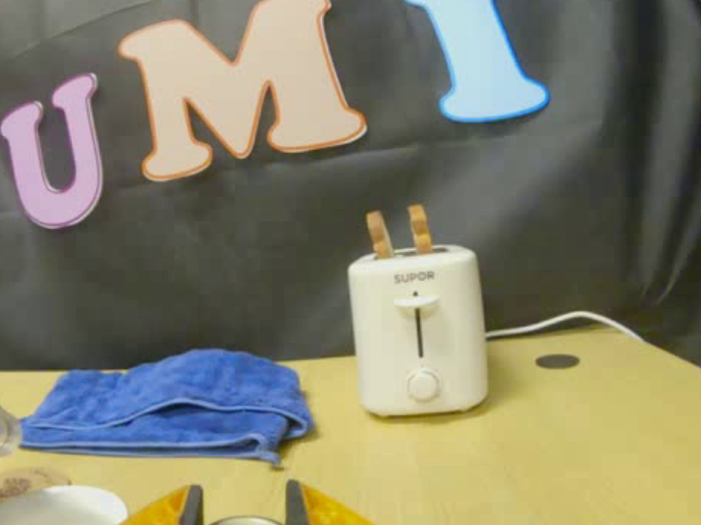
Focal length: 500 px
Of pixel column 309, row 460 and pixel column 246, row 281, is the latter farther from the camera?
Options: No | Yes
Yes
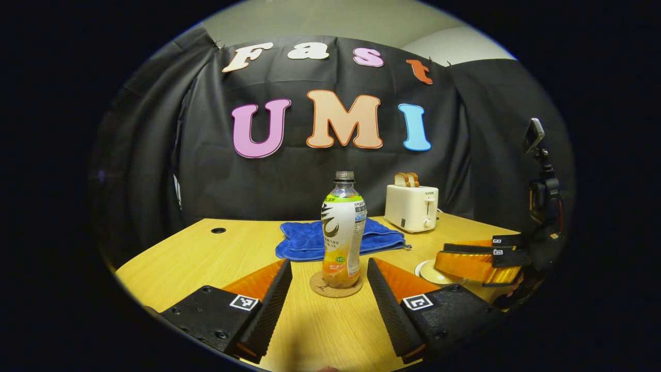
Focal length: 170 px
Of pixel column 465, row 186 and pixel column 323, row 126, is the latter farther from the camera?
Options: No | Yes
No
